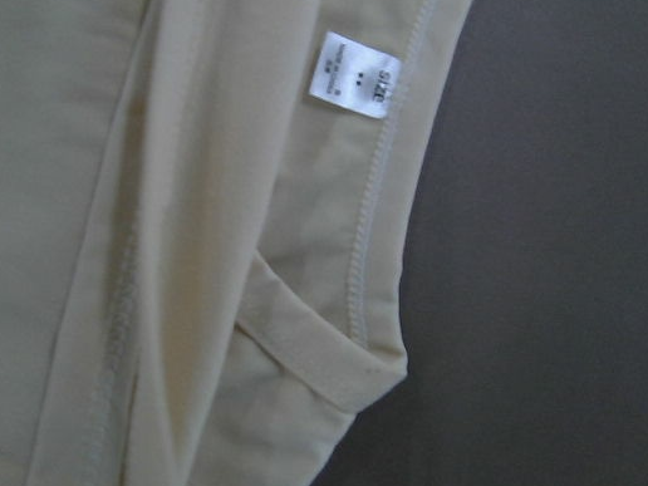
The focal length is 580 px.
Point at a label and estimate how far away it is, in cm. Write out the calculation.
Location: (356, 75)
Edge pixels: (318, 63), (392, 89)
Apparent span = √((392 − 318)² + (89 − 63)²) = 78 px
Real span ≈ 2.5 cm
Distance = focal length × real span / apparent span = 580 × 2.5 / 78 = 18.6 cm
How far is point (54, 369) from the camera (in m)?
0.158
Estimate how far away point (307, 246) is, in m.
0.176
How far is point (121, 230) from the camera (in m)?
0.164
